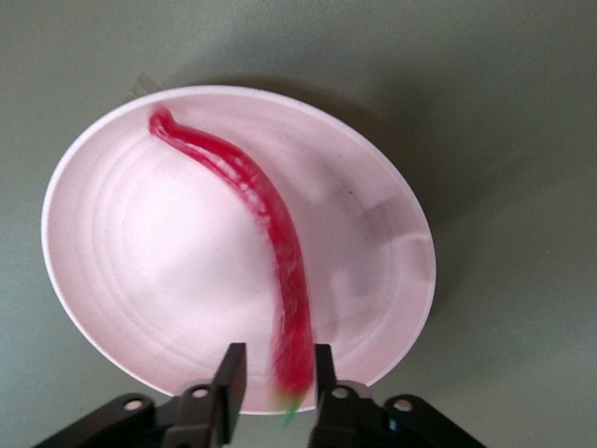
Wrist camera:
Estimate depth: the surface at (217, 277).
The depth of the surface at (217, 277) is 21.1 centimetres.
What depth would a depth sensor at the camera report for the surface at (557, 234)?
The z-distance from the camera to the surface at (557, 234) is 19.1 centimetres.
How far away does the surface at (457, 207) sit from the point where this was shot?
The range from the camera to the surface at (457, 207) is 18.8 centimetres.
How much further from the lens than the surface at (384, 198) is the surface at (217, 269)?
The additional distance from the camera to the surface at (217, 269), beyond the surface at (384, 198), is 3.4 centimetres.
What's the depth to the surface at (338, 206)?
The image puts the surface at (338, 206) at a depth of 18.6 centimetres.
